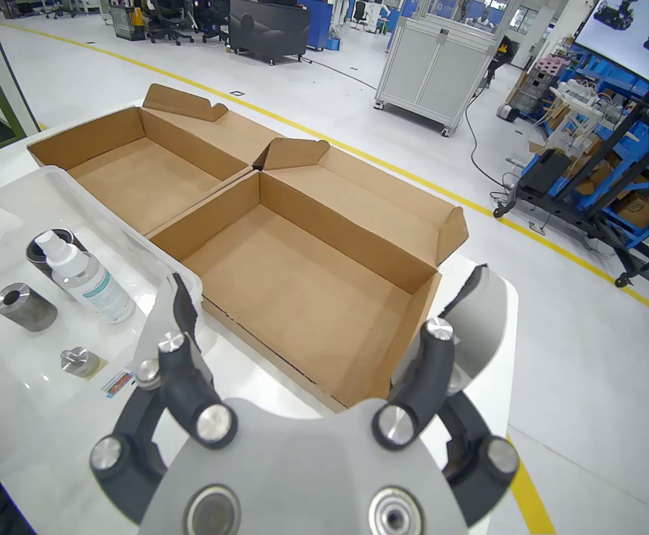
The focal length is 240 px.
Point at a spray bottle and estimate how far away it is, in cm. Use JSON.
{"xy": [79, 272], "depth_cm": 22.1}
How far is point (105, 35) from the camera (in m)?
3.317
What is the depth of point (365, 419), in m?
0.059
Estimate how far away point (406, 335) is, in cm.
28.9
